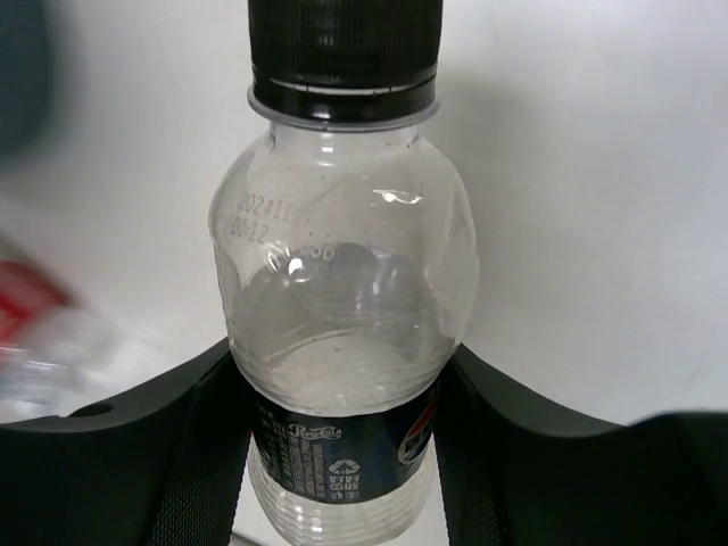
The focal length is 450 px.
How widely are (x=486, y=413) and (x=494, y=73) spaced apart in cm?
16.3

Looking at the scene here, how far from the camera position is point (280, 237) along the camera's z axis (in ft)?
0.261

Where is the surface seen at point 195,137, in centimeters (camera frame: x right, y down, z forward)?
(-9.3, -7.9, 24.5)

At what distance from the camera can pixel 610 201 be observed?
0.201 m

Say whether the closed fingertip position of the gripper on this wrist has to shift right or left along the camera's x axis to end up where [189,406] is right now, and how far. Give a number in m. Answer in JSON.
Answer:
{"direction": "left", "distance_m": 0.026}

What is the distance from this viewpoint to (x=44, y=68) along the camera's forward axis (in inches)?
8.77

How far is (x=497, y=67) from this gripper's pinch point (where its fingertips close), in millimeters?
131

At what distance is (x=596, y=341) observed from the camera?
0.770 feet

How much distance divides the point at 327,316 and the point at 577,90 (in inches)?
6.49

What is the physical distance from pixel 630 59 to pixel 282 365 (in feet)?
0.601

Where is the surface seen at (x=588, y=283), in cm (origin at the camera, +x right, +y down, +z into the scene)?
(11.2, 0.2, 22.2)

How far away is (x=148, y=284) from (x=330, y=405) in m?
0.262

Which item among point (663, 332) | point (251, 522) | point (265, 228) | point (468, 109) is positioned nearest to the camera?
point (265, 228)

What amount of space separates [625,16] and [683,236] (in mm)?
97

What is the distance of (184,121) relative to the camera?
0.794ft

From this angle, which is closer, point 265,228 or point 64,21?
point 265,228

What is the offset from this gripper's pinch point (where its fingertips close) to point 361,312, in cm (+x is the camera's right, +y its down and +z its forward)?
(0.6, -1.1, -6.6)

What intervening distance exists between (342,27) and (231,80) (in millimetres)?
182

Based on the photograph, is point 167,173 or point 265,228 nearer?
point 265,228

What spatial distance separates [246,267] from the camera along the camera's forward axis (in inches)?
3.25

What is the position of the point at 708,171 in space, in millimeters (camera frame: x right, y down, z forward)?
(145, -46, 185)

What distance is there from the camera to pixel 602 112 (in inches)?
7.34

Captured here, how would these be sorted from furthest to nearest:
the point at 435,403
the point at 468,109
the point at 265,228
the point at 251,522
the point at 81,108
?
1. the point at 251,522
2. the point at 81,108
3. the point at 468,109
4. the point at 435,403
5. the point at 265,228

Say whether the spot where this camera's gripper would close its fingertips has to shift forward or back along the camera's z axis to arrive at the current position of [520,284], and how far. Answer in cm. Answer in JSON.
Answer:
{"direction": "forward", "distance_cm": 8.2}

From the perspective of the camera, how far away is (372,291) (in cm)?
8.2

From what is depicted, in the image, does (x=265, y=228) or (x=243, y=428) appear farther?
(x=243, y=428)

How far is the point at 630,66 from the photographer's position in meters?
0.176
